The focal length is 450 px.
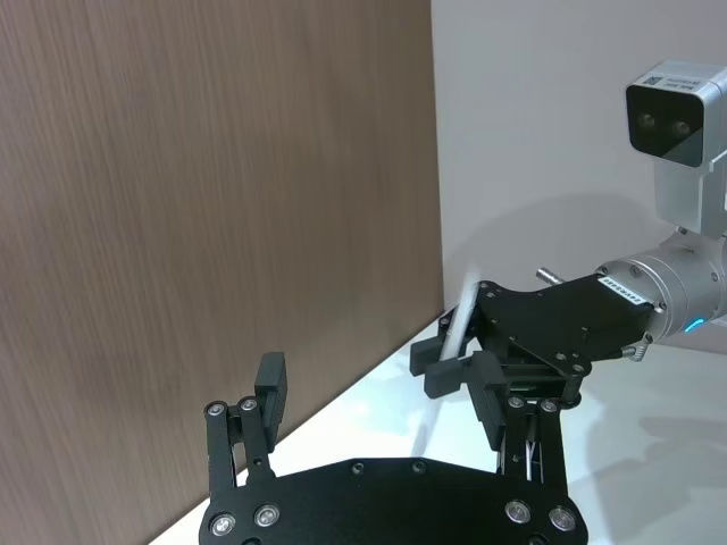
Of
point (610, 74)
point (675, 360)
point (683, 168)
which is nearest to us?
point (683, 168)

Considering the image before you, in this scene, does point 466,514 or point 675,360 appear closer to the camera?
point 466,514

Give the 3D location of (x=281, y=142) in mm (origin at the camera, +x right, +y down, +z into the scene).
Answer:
(-91, -148, 500)

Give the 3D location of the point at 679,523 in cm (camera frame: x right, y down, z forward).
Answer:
(28.4, 22.4, 39.7)

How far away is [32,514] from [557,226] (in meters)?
0.725

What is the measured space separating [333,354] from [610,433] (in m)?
0.355

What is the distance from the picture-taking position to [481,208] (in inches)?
30.37

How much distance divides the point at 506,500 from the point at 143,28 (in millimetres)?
419

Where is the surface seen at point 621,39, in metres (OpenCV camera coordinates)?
(0.346, -0.314, 0.590)

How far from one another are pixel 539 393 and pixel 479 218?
58.2 cm

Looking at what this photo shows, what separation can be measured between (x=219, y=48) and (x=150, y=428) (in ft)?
1.195

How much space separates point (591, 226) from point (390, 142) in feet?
1.098

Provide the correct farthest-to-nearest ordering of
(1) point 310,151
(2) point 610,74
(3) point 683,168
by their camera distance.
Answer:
(2) point 610,74 > (1) point 310,151 > (3) point 683,168

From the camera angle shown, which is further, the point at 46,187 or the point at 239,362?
the point at 239,362

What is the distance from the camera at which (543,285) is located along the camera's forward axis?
0.753 m

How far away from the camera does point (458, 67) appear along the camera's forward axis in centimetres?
71.9

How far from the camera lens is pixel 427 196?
78.7 centimetres

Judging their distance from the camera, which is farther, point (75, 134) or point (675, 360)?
point (675, 360)

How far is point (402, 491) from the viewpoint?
0.128 meters

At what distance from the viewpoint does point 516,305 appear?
26.2cm

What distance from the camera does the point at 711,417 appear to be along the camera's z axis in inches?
20.88

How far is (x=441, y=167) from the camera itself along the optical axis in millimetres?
789

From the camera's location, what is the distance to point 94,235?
0.354m
